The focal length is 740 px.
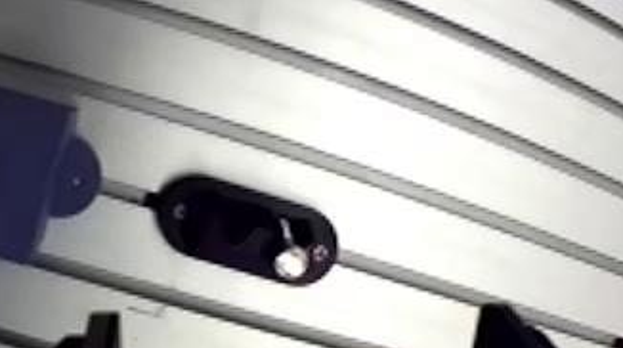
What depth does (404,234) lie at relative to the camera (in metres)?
0.436

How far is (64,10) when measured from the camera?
0.375 meters

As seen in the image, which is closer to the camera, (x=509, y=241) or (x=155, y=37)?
(x=155, y=37)

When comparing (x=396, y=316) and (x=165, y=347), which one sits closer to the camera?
(x=165, y=347)

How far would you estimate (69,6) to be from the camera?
37.6 centimetres

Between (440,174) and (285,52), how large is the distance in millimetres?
117

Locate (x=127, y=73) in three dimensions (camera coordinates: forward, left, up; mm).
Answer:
(387, 98, 55)

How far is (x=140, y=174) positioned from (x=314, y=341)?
0.471 ft

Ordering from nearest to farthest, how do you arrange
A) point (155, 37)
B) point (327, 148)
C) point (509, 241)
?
point (155, 37) < point (327, 148) < point (509, 241)

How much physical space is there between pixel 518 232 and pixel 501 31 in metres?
0.127

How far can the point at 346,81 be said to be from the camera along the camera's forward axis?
425 mm

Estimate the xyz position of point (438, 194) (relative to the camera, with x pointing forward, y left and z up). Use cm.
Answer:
(44.5, -7.8, -1.1)

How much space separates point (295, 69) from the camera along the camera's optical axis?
1.346 ft

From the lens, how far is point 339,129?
420mm

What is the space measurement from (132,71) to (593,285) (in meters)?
0.331

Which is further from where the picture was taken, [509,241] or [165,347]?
[509,241]

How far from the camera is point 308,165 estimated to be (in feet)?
1.375

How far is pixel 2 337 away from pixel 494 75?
1.092ft

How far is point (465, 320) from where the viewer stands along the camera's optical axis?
453mm

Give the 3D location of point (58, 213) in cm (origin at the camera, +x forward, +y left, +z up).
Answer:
(37.4, 13.4, -2.0)

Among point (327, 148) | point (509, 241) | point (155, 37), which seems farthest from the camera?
point (509, 241)

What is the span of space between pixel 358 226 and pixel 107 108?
0.158 metres

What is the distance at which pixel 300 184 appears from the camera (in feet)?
1.369
